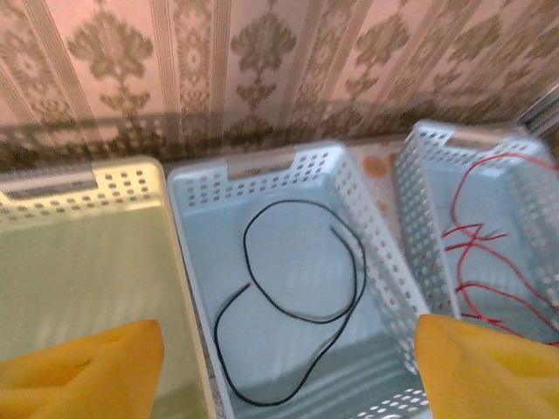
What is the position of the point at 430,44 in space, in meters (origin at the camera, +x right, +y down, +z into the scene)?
(0.180, -0.202, 0.410)

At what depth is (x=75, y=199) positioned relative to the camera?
354 millimetres

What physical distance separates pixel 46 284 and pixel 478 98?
0.657 metres

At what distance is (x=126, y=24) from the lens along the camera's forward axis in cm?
28.4

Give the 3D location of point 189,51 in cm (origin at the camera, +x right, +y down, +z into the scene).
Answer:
(-9.0, -15.2, 32.5)

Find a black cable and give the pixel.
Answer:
[307,317]

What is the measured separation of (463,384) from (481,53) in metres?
0.512

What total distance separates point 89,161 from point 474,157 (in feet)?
1.753

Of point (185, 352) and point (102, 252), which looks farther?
point (102, 252)

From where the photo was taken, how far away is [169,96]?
0.367 metres

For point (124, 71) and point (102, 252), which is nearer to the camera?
point (124, 71)

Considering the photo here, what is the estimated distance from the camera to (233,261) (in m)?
0.397

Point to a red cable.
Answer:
[497, 252]

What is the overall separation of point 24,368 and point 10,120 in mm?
367

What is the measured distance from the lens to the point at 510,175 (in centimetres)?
52.6

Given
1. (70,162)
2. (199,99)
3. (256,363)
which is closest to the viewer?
(256,363)

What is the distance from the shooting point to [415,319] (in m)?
0.346

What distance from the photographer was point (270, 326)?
14.71 inches

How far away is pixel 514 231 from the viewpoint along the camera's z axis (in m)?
0.502

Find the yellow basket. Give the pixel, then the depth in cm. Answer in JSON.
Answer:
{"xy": [88, 183], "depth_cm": 33.9}
